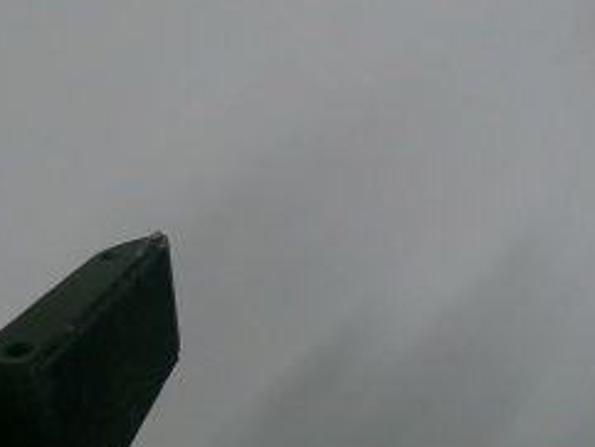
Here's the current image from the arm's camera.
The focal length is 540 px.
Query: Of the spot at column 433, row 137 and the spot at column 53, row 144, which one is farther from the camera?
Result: Probably the spot at column 53, row 144.
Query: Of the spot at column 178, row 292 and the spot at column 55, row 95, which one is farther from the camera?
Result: Probably the spot at column 55, row 95.
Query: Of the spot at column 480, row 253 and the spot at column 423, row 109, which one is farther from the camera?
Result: Probably the spot at column 423, row 109.
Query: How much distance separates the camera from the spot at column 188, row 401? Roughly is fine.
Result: The spot at column 188, row 401 sits about 0.14 m away.
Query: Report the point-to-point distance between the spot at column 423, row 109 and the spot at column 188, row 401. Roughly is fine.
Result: Approximately 0.11 m.
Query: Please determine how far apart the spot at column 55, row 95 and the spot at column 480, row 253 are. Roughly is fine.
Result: 0.17 m
